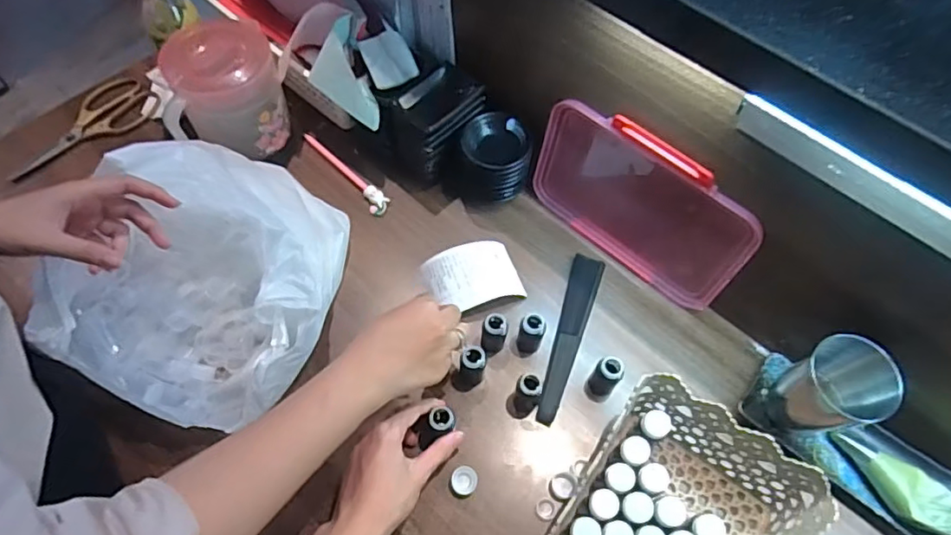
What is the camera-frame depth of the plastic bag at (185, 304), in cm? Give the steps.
Edges: (274, 164), (133, 406)
Physical size across the line of sight: about 29.0 cm
Size in the image = sqrt((274 - 133)^2 + (406 - 164)^2) = 280 px
Focal length: about 590 px
Depth = focal length * physical size / size in the image = 590 * 29.0 / 280 = 61.1 cm
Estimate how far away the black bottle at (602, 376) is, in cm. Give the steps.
Edges: (618, 358), (590, 397)
Physical size across the line of sight: about 5.1 cm
Size in the image = sqrt((618 - 590)^2 + (397 - 358)^2) = 48 px
Depth = focal length * physical size / size in the image = 590 * 5.1 / 48 = 62.7 cm
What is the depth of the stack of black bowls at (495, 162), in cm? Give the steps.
Edges: (495, 111), (495, 203)
Physical size across the line of sight: about 11.2 cm
Size in the image = 203 - 111 = 92 px
Depth = focal length * physical size / size in the image = 590 * 11.2 / 92 = 71.8 cm
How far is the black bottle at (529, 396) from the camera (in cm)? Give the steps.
Edges: (532, 374), (521, 419)
Physical size across the line of sight: about 4.7 cm
Size in the image = sqrt((532 - 521)^2 + (419 - 374)^2) = 46 px
Depth = focal length * physical size / size in the image = 590 * 4.7 / 46 = 60.3 cm
